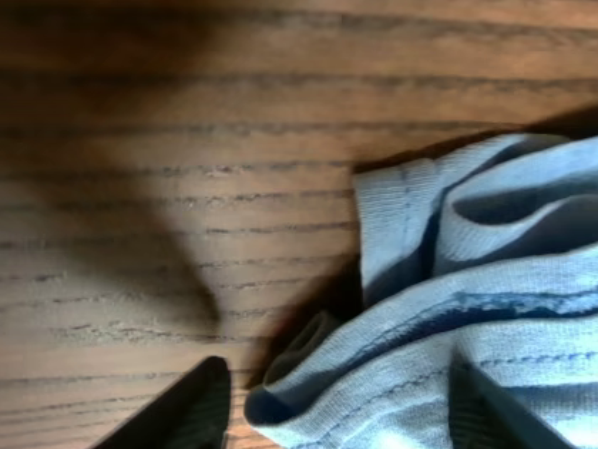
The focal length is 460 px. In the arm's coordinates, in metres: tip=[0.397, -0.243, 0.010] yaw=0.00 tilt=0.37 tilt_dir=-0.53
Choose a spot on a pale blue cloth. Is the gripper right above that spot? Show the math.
Pale blue cloth: at (577, 264)
Going straight down, the gripper lands at: (339, 381)
Offset right in the picture: about 0.042 m
Offset up in the picture: about 0.029 m
Picture right, in the arm's axes = (cos(yaw), sin(yaw)) = (cos(0.00), sin(0.00)) = (1.000, 0.000)
Picture up, in the arm's axes = (-sin(yaw), cos(yaw)) = (0.000, 1.000)
Move = offset right * picture right + offset up * picture up = 0.042 * (1.000, 0.000) + 0.029 * (0.000, 1.000) = (0.042, 0.029) m
Goal = tip + move = (0.397, -0.243) + (0.042, 0.029) = (0.439, -0.214) m
Distance to move = sqrt(0.042^2 + 0.029^2) = 0.051 m
Lined up (within 0.02 m)? 0.051 >= 0.02, so no
